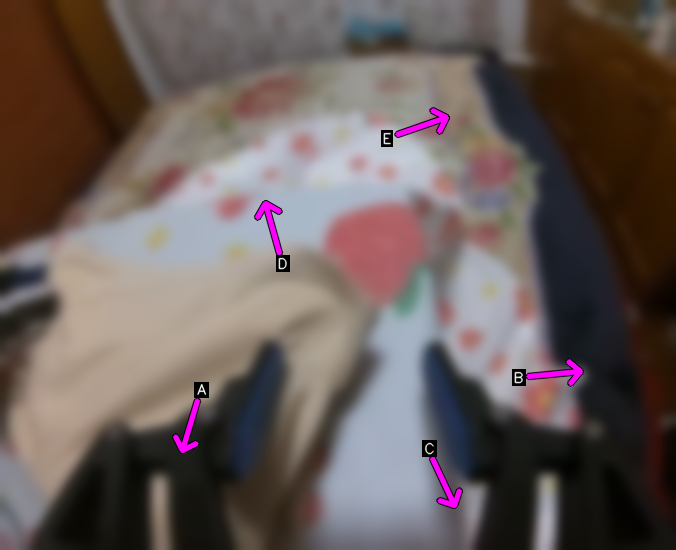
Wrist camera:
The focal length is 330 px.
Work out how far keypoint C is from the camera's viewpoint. 13.8 cm
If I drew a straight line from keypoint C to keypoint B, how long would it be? 36.5 cm
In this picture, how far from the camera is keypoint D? 28.4 cm
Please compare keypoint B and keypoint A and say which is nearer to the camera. keypoint A
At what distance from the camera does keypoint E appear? 76.1 cm
